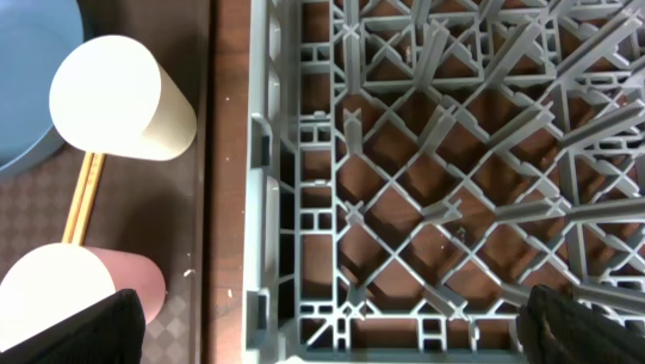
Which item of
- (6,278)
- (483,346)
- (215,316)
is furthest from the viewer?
(215,316)

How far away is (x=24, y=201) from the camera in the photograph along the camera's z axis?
331mm

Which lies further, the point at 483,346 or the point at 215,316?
the point at 215,316

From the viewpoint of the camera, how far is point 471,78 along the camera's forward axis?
0.301 metres

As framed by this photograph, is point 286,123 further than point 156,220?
No

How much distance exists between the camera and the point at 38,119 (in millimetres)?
339

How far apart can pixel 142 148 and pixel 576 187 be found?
307mm

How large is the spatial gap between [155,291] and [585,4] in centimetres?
39.7

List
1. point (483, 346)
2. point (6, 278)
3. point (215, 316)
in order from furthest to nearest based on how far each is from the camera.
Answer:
point (215, 316) > point (483, 346) > point (6, 278)

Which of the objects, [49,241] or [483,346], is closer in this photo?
[483,346]

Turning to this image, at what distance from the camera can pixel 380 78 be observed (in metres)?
0.310

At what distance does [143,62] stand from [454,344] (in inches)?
11.15

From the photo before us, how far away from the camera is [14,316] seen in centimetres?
22.7

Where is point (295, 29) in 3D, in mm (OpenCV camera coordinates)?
(-22, -121, 306)

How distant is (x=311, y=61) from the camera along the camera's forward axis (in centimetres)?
31.7

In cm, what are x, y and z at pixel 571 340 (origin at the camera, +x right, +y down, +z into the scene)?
(5.0, 3.2, 7.7)

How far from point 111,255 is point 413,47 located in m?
0.266

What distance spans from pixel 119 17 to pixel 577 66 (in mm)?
379

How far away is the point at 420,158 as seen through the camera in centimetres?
30.2

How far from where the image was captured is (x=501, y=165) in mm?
294

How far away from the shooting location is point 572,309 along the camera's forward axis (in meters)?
0.078

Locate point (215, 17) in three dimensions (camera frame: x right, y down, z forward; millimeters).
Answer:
(-95, -146, 342)

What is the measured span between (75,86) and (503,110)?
0.996 ft
